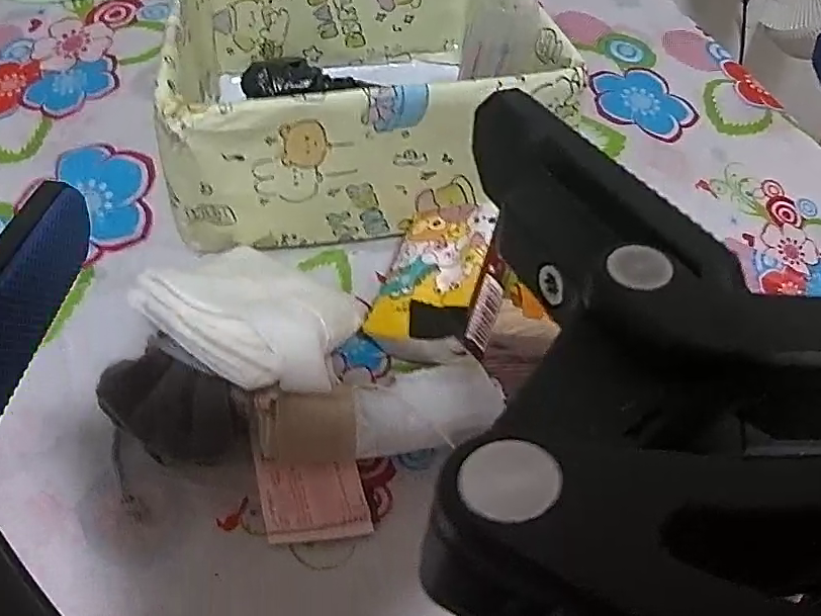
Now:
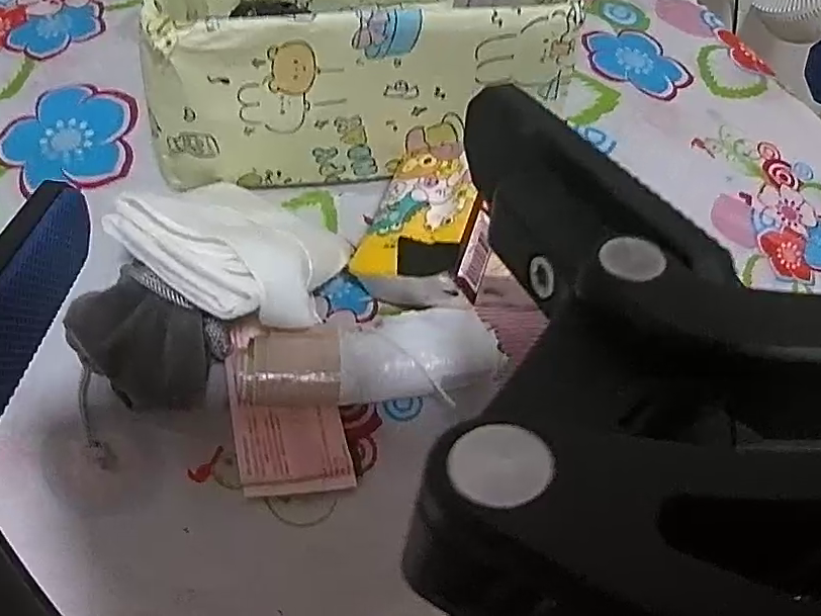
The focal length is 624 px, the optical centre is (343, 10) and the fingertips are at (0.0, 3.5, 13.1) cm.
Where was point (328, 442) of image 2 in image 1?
[346, 492]
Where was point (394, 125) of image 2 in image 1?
[404, 190]
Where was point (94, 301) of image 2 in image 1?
[125, 373]
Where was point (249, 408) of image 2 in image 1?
[272, 463]
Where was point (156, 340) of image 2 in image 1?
[183, 403]
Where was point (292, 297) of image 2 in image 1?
[310, 367]
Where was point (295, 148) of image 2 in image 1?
[309, 213]
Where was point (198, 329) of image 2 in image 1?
[223, 394]
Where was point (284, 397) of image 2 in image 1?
[305, 452]
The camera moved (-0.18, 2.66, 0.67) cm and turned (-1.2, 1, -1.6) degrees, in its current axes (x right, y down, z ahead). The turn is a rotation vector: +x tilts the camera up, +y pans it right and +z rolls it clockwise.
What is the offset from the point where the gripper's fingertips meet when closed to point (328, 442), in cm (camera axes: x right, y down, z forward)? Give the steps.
In image 1: (346, 492)
Lens distortion: too large to triangulate
Depth ≈ 18.0 cm
Right of the camera ≈ -0.5 cm
Down from the camera ≈ 15.1 cm
From the fingertips = (right, down, depth) − fingertips = (-0.5, 15.1, 18.0) − (0.0, 3.5, 13.1) = (-0.5, 11.6, 4.9) cm
Would the fingertips close on that exact spot? no
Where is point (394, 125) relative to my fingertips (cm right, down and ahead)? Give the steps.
In image 1: (404, 190)
Lens distortion: too large to triangulate
Depth ≈ 28.0 cm
Right of the camera = (x − centre x) × depth / focal length = (394 − 343) × 28.0 / 624 = 2.3 cm
Down from the camera = (y − centre y) × depth / focal length = (125 − 10) × 28.0 / 624 = 5.2 cm
From the fingertips = (right, down, depth) − fingertips = (2.3, 5.2, 28.0) − (0.0, 3.5, 13.1) = (2.3, 1.7, 14.9) cm
Would the fingertips close on that exact spot? no
